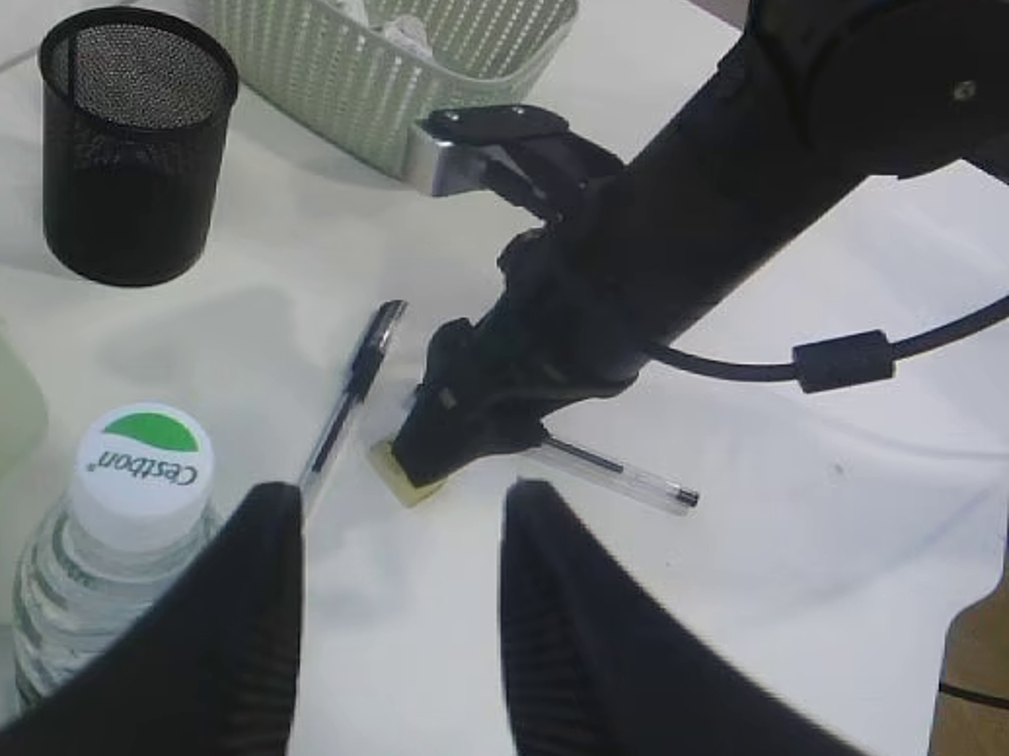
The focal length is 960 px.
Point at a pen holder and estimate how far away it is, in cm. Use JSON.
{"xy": [139, 145], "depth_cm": 40.1}
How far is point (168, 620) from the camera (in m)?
0.09
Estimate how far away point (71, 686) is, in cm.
7.5
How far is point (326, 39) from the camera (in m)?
0.52
